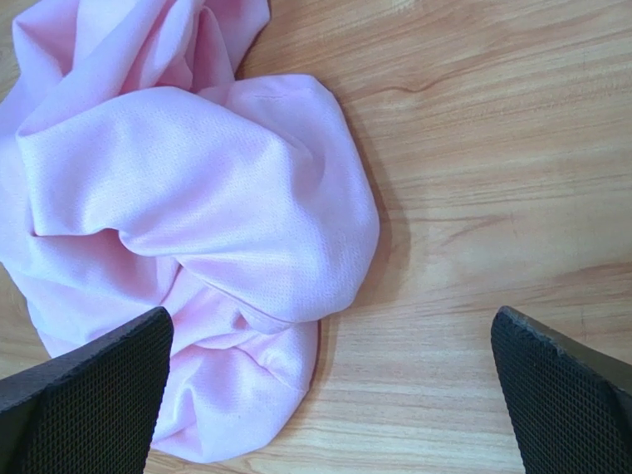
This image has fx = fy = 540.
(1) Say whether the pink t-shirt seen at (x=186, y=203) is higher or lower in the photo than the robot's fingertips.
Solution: Higher
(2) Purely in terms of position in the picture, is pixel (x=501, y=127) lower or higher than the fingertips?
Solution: Higher
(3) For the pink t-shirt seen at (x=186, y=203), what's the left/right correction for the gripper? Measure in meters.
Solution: Left by 0.065 meters
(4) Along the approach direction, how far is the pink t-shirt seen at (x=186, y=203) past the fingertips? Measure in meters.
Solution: 0.080 meters
